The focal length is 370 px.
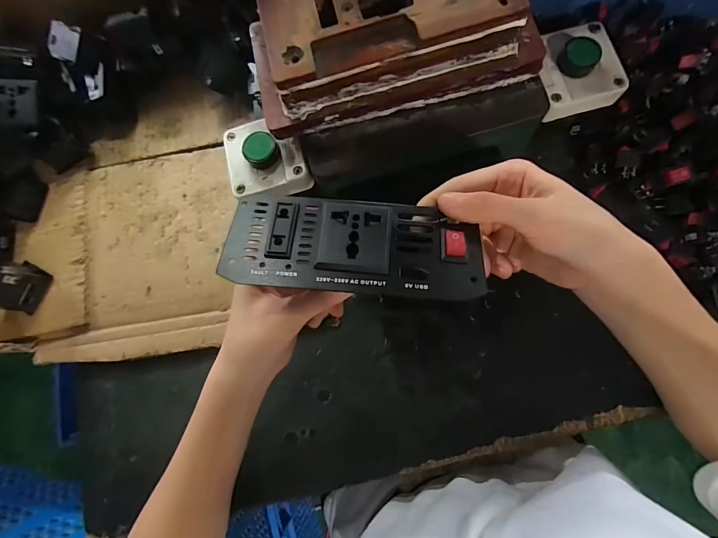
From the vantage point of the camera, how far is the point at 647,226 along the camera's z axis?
0.31 meters

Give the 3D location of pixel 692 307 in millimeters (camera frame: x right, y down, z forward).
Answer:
(208, 24, 229)

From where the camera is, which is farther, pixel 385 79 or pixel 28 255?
pixel 28 255

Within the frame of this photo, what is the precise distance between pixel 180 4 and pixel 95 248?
24.5 centimetres

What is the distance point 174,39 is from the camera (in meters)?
0.36

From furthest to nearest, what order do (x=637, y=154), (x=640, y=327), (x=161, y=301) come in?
(x=161, y=301) → (x=637, y=154) → (x=640, y=327)

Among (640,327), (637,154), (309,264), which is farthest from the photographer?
(637,154)

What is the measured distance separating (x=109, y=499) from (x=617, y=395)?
0.43m

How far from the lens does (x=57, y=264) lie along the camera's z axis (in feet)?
1.18

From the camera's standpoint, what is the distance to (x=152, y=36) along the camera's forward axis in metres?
0.35

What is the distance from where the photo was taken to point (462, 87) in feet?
0.92

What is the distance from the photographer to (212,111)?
383mm

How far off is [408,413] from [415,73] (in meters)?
0.27

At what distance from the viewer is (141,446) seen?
33.1cm

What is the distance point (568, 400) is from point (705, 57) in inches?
12.58

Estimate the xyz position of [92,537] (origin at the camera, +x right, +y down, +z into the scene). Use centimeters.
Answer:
(-22.5, 22.7, 30.9)

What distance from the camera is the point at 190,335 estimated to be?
0.34 metres

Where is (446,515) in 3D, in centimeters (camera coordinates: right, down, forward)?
(5.6, 15.9, 23.5)

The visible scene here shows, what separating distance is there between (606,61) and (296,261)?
0.30 meters

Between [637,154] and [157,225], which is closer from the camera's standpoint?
[637,154]

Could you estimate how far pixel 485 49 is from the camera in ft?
0.86

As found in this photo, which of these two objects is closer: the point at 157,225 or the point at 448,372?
the point at 448,372

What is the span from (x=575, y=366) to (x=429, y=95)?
9.80 inches
